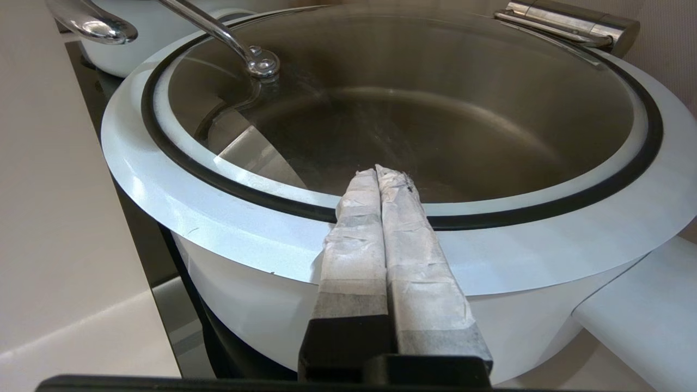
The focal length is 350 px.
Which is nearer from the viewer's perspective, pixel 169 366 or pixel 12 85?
pixel 169 366

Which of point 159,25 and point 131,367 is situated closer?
point 131,367

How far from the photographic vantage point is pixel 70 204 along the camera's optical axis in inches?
11.44

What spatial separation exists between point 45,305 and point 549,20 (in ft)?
1.54

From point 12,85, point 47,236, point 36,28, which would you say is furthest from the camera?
point 36,28

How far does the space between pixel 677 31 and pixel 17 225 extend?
55.3 centimetres

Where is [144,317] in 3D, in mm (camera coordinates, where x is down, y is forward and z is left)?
(75, 213, 127)

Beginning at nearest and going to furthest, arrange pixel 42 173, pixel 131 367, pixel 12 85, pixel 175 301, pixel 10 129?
pixel 131 367, pixel 175 301, pixel 42 173, pixel 10 129, pixel 12 85

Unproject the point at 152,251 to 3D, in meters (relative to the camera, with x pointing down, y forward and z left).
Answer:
(0.041, 0.256, 0.146)

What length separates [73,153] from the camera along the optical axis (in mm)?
350

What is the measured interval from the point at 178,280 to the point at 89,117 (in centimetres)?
29.6

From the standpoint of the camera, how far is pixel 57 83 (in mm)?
488

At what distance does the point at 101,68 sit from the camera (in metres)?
0.50

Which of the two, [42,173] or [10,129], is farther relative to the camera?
[10,129]

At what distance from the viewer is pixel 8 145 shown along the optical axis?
1.189ft

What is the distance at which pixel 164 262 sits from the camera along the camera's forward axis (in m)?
0.25

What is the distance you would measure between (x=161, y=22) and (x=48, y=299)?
340 millimetres

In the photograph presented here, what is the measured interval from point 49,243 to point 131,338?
0.12m

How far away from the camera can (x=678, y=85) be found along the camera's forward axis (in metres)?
0.29

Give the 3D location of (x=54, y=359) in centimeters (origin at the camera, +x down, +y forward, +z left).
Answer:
(9.1, 19.2, 16.5)

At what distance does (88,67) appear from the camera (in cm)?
52.4

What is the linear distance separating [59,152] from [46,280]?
0.598ft

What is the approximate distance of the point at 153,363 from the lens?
0.629ft
